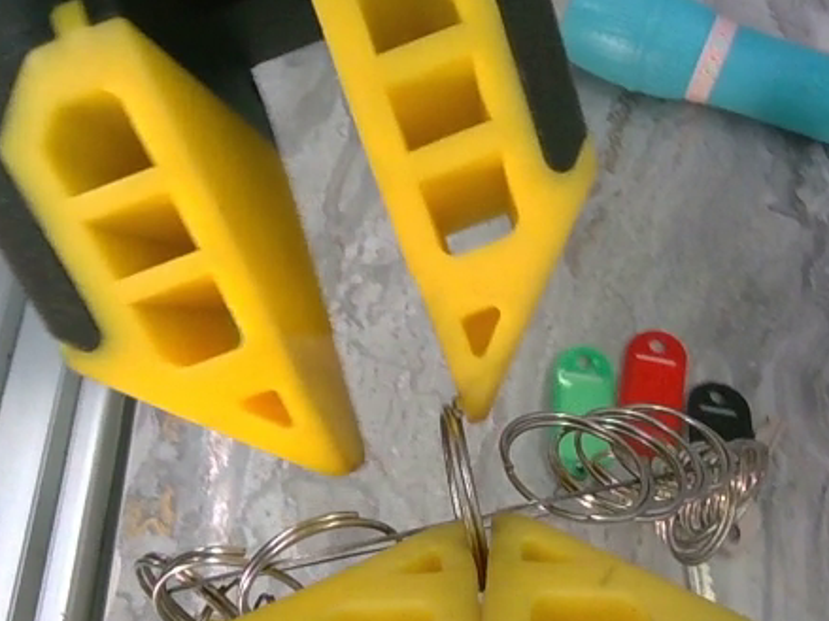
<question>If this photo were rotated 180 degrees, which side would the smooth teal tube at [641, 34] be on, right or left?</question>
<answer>left</answer>
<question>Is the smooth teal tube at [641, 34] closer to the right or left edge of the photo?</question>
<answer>right</answer>
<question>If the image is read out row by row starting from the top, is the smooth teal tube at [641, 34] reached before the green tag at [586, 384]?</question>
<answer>yes</answer>
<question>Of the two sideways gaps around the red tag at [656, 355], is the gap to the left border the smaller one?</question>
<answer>no</answer>
